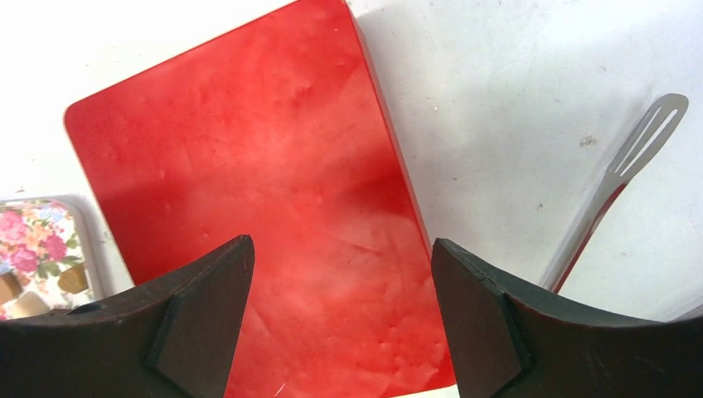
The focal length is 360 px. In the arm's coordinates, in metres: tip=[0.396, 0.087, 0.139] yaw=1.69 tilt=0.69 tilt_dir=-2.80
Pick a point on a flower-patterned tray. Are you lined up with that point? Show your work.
Flower-patterned tray: pixel (45, 269)
Going straight down, the gripper lands at: (362, 208)
Offset right in the image ~ -0.314 m
Offset up in the image ~ -0.088 m
Image right, in the arm's axes = (cos(yaw), sin(yaw)) = (cos(1.69), sin(1.69)) = (-0.119, 0.993)
Image up, in the arm's axes = (-sin(yaw), cos(yaw)) = (-0.993, -0.119)
Move = offset right * image right + offset up * image up = -0.314 * (-0.119, 0.993) + (-0.088) * (-0.993, -0.119) = (0.125, -0.301) m
Goal = tip + move = (0.396, 0.087) + (0.125, -0.301) = (0.521, -0.214) m
Length of the move = sqrt(0.125**2 + (-0.301)**2) = 0.326 m
Lined up (within 0.02 m)? 0.326 >= 0.02, so no
